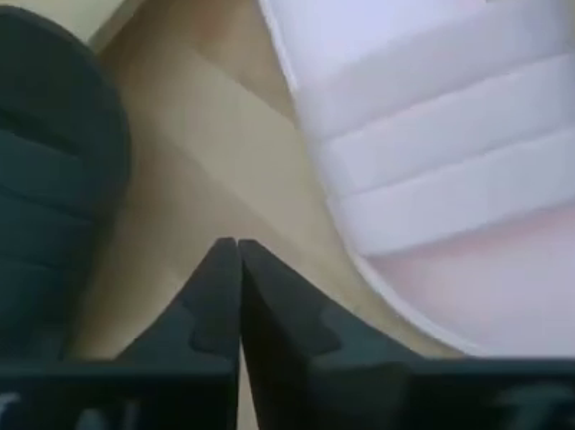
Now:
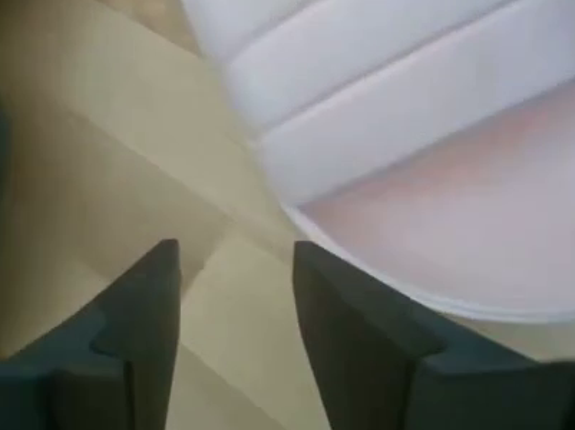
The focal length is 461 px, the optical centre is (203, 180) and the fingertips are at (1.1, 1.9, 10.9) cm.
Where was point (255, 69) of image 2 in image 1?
[348, 151]
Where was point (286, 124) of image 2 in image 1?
[365, 194]
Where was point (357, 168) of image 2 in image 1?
[416, 236]
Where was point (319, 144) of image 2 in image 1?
[388, 213]
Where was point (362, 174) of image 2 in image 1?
[419, 241]
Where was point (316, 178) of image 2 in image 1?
[383, 239]
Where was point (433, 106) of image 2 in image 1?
[480, 200]
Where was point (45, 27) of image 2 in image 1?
[164, 76]
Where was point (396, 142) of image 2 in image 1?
[448, 222]
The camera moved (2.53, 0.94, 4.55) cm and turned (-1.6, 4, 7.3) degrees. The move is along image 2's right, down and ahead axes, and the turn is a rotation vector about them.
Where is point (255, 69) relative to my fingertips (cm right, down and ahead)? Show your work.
Match in image 1: (348, 151)
Lens distortion: small
With the camera's turn undone = (348, 151) rotated by (1.6, -4, -7.3) degrees = (308, 123)
Shift in y = 123 - 69 = 54 px
Pixels from centre = 123 - 180 = -57 px
Depth = (focal length * move down - pixels from centre * move ahead) / shift = (461 * 0.94 - (-57) * 4.55) / 54 = (433.34 - (-259.35)) / 54 = 692.69 / 54 = 12.8 cm
Right of the camera = (x - centre x) * depth / focal length = (255 - 203) * 12.8 / 461 = 1.4 cm
Down from the camera = (y - centre y) * depth / focal length = (69 - 180) * 12.8 / 461 = -3.1 cm
Offset = (right, down, depth) - fingertips = (1.4, -3.1, 12.8) - (1.1, 1.9, 10.9) = (0.3, -5.0, 1.9) cm
Between the fingers? no
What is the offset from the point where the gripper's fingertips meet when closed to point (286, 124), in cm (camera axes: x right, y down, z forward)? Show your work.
Match in image 1: (365, 194)
Lens distortion: small
With the camera's turn undone = (365, 194) rotated by (1.6, -4, -7.3) degrees = (329, 163)
Shift in x = 329 - 286 = 43 px
Pixels from centre = 329 - 203 = 126 px
Depth = (focal length * move right - pixels from centre * move ahead) / shift = (461 * 2.53 - 126 * 4.55) / 43 = (1166.33 - 573.3) / 43 = 593.03 / 43 = 13.8 cm
Right of the camera = (x - centre x) * depth / focal length = (286 - 203) * 13.8 / 461 = 2.5 cm
Down from the camera = (y - centre y) * depth / focal length = (124 - 180) * 13.8 / 461 = -1.7 cm
Offset = (right, down, depth) - fingertips = (2.5, -1.7, 13.8) - (1.1, 1.9, 10.9) = (1.4, -3.6, 2.9) cm
Between the fingers? no
